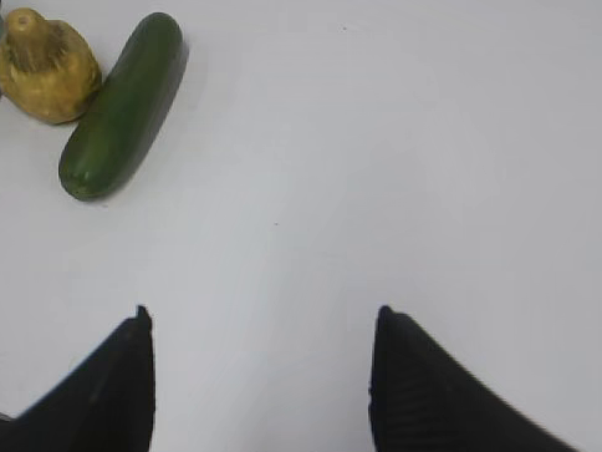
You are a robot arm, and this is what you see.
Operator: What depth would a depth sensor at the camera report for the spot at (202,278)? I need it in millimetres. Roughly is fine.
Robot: Its depth is about 378 mm.
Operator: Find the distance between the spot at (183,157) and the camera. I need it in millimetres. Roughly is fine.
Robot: About 431 mm.
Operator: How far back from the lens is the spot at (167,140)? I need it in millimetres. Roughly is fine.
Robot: Approximately 439 mm.
